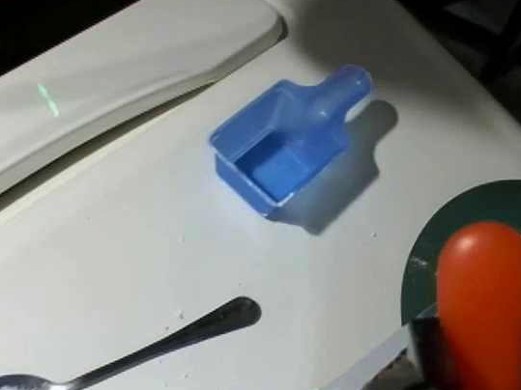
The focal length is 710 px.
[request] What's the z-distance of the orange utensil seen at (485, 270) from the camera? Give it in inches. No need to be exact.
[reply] Roughly 6 inches from the viewpoint.
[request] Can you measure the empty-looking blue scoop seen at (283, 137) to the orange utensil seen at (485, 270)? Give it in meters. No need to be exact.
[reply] It comes to 0.36 meters.
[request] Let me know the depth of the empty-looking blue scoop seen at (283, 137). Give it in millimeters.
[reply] Roughly 490 millimeters.
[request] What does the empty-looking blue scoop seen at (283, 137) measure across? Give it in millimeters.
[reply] I'd put it at 62 millimeters.
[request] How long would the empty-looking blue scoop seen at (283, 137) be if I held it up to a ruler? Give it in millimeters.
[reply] Estimated 120 millimeters.
